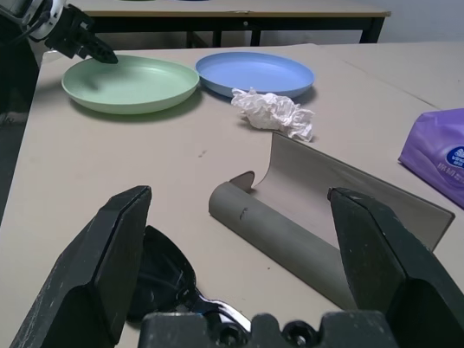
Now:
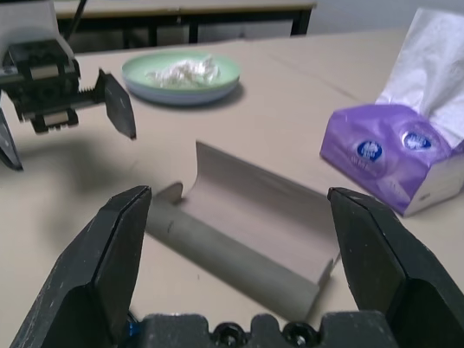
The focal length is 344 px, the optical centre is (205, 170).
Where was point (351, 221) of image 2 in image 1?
on the gripper
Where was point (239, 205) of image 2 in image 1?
[312, 202]
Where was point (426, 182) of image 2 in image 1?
out of view
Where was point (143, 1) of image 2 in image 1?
[211, 4]
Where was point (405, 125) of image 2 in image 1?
out of view
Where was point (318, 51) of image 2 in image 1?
[393, 58]
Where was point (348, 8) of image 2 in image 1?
[425, 18]
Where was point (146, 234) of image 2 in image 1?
[216, 220]
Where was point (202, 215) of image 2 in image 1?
[272, 208]
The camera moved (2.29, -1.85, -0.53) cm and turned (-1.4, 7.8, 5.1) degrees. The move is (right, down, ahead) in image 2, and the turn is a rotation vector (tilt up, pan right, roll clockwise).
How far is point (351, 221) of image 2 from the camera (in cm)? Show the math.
Match in image 1: it moves with the camera, so can't triangulate
Depth by eye ≈ 10.7 cm
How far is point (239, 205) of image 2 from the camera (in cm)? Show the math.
Match in image 1: (312, 202)
Lens distortion: small
Corrected for the turn = (312, 202) rotated by (1.4, -7.8, -5.1) degrees = (264, 185)
Disparity in x = 264 - 239 = 25 px
Pixels from centre = 264 - 205 = 59 px
Depth = (focal length · move right - pixels from centre · move ahead) / disparity = (344 · 2.29 - 59 · (-0.53)) / 25 = (787.76 - (-31.27)) / 25 = 819.03 / 25 = 32.8 cm
